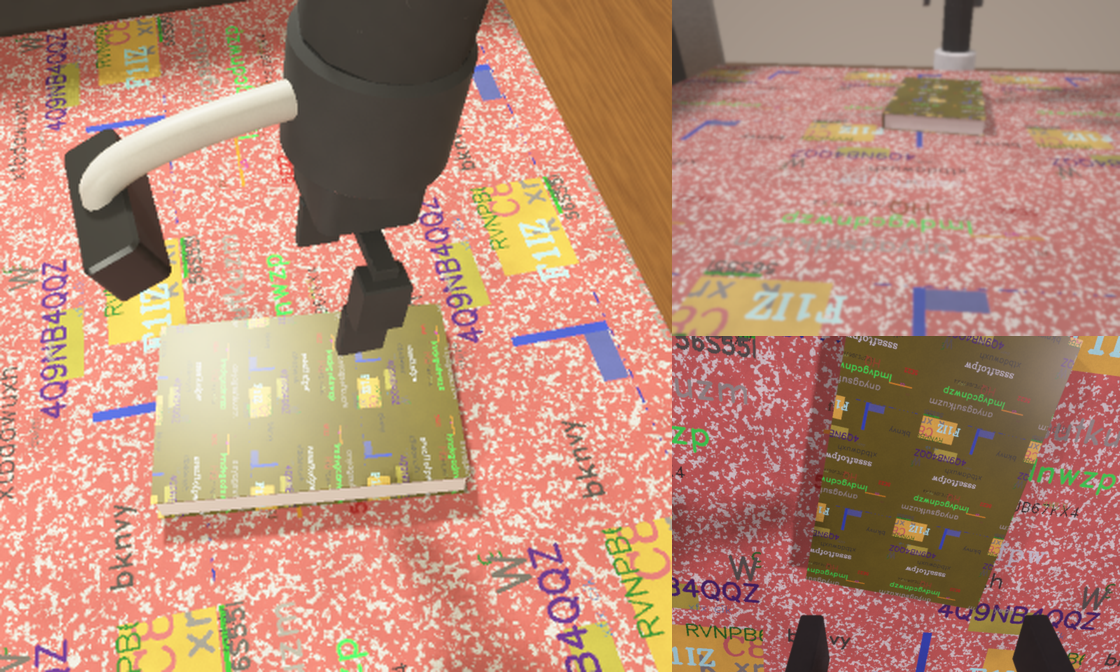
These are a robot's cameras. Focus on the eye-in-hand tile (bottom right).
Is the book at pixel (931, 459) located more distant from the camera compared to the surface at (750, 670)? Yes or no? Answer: no
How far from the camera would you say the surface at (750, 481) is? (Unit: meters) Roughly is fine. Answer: around 0.22 m
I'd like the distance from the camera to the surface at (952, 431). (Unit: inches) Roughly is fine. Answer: around 8 in
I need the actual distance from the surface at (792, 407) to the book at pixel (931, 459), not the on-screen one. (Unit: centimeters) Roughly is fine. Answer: around 9 cm
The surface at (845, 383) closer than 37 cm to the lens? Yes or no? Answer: yes
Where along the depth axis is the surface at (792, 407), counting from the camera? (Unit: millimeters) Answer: around 205 mm
